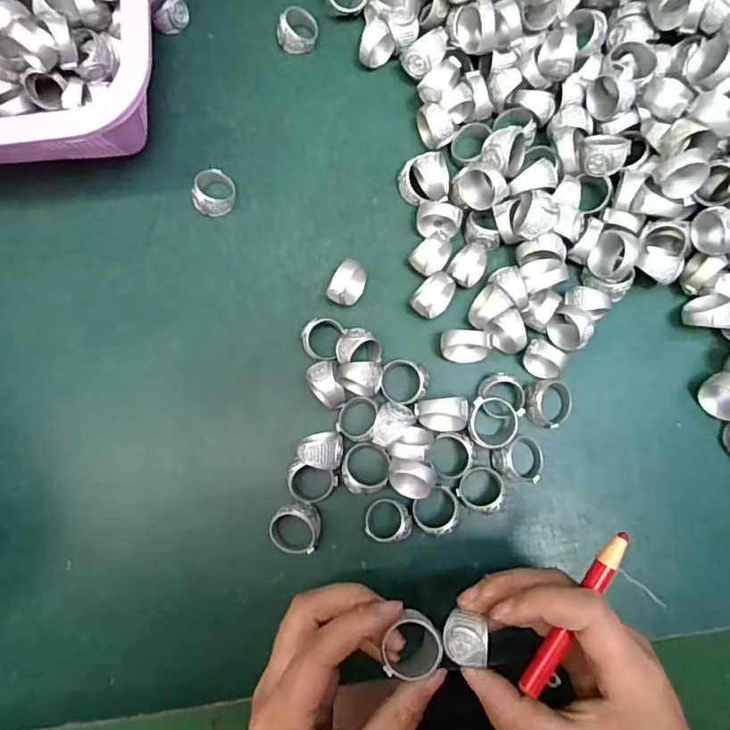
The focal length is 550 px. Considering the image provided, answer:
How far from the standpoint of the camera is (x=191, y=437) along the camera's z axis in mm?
308

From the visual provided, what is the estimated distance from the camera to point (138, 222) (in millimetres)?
336

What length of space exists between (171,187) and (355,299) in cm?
13.5

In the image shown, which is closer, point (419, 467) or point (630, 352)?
point (419, 467)

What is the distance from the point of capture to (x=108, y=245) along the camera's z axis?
0.33 metres

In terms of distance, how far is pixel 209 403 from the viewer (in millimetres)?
310

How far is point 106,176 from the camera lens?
34.2 cm

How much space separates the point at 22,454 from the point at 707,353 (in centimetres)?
39.3

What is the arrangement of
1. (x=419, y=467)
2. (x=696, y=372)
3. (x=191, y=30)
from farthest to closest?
(x=191, y=30)
(x=696, y=372)
(x=419, y=467)

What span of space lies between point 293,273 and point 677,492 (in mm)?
253

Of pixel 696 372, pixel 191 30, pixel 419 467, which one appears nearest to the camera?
pixel 419 467

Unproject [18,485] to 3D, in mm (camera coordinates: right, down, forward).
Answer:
(-194, 67, 308)

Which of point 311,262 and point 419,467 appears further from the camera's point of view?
point 311,262

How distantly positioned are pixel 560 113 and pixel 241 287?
0.21 metres

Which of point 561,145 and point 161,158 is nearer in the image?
point 561,145

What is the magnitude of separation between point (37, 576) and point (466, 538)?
234 mm

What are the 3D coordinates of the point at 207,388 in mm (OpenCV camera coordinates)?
(-89, 13, 312)

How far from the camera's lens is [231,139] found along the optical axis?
34.3cm

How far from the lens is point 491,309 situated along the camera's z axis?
299 millimetres

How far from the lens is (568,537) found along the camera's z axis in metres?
0.30

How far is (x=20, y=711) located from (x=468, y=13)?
0.45m

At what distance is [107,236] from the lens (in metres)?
0.33

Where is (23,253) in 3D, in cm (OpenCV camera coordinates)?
(-20.5, -6.7, 33.1)
